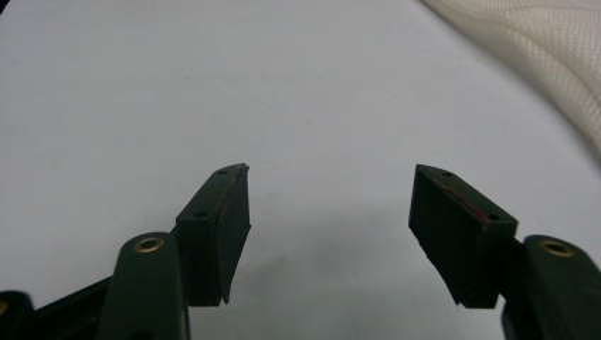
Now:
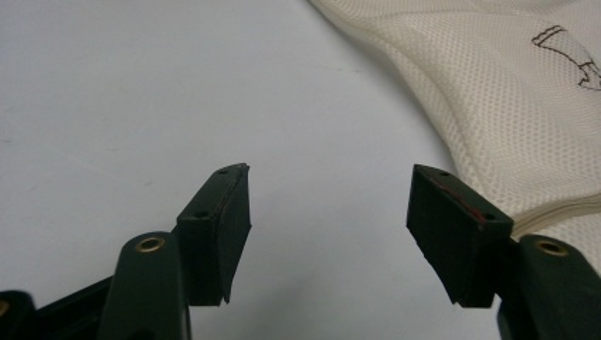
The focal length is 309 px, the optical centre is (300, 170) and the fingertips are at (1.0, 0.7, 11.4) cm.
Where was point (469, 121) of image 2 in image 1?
out of view
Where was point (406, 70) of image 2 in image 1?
[536, 57]
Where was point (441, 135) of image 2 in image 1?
[579, 124]
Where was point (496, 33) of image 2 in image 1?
out of view
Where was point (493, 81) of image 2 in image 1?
out of view
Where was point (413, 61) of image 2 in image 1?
[545, 49]
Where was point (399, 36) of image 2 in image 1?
[530, 25]
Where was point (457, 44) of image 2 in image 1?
[596, 32]
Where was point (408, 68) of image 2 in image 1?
[540, 55]
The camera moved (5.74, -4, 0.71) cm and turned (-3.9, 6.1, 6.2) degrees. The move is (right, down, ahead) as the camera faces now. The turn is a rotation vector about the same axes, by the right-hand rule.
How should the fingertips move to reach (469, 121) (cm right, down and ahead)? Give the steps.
In image 1: out of view, so can't triangulate
Depth ≈ 20.4 cm
Right of the camera ≈ 11.3 cm
Down from the camera ≈ -3.3 cm
Offset = (right, down, depth) - fingertips = (11.3, -3.3, 20.4) - (1.0, 0.7, 11.4) = (10.3, -4.0, 9.0) cm
Between the fingers? no
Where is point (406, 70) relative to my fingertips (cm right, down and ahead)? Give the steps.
In image 1: (536, 57)
Lens distortion: small
Corrected for the turn = (536, 57) rotated by (3.9, -6.1, -6.2) degrees = (480, 19)
Shift in x = 480 - 406 = 74 px
Pixels from centre = 480 - 300 = 180 px
Depth = (focal length · move right - pixels from centre · move ahead) / shift = (309 · 5.74 - 180 · 0.71) / 74 = (1773.66 - 127.8) / 74 = 1645.86 / 74 = 22.2 cm
Right of the camera = (x - centre x) · depth / focal length = (406 - 300) · 22.2 / 309 = 7.6 cm
Down from the camera = (y - centre y) · depth / focal length = (70 - 170) · 22.2 / 309 = -7.2 cm
Offset = (right, down, depth) - fingertips = (7.6, -7.2, 22.2) - (1.0, 0.7, 11.4) = (6.6, -7.9, 10.8) cm
Between the fingers? no
